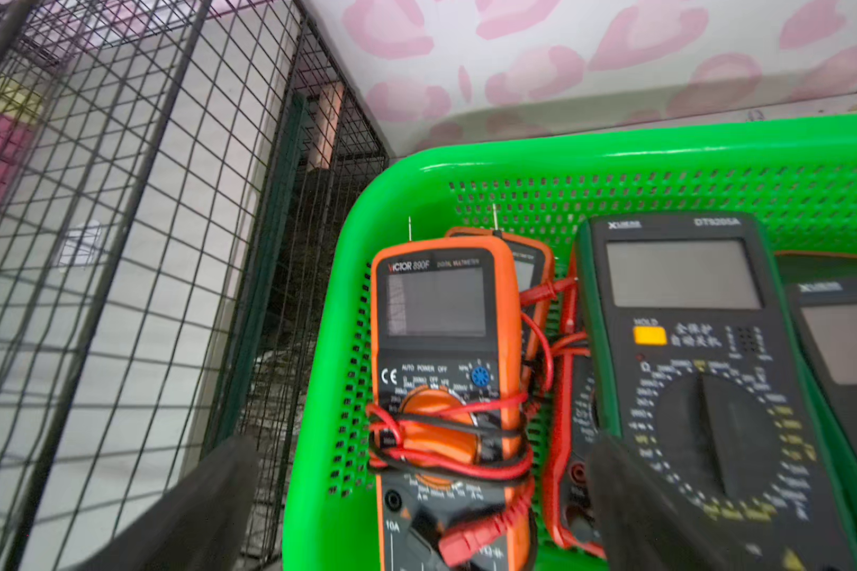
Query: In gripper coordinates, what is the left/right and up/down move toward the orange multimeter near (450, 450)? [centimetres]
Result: Right 1.3 centimetres, down 6.3 centimetres
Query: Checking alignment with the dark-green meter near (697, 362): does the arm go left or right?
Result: Right
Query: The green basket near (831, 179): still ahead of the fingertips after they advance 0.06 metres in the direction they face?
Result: Yes
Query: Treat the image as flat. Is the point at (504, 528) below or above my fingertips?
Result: Below
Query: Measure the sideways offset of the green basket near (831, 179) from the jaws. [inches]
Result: Right 8.2 inches
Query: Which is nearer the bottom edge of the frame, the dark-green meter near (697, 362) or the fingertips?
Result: The fingertips
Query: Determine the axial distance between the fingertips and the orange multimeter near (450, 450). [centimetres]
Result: About 4.8 centimetres
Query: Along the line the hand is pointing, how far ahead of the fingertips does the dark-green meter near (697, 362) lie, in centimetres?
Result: About 6.0 centimetres
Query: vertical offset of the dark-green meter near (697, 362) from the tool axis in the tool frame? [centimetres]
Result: Down 2.3 centimetres
